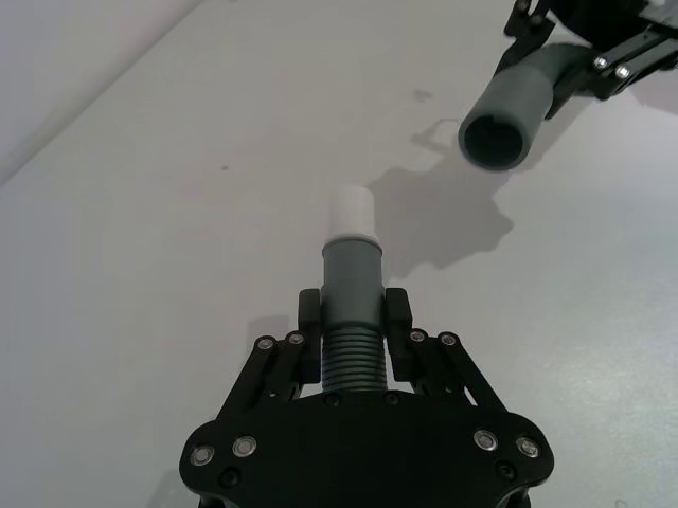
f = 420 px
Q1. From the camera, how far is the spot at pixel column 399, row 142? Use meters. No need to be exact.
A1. roughly 0.37 m

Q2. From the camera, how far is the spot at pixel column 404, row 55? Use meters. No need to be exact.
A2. roughly 0.47 m

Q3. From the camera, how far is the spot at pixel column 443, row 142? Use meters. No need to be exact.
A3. roughly 0.37 m

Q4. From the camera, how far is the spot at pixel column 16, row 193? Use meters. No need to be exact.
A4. roughly 0.34 m

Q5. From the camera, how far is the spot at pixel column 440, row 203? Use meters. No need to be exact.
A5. roughly 0.32 m

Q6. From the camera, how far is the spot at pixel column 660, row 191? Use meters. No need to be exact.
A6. roughly 0.33 m

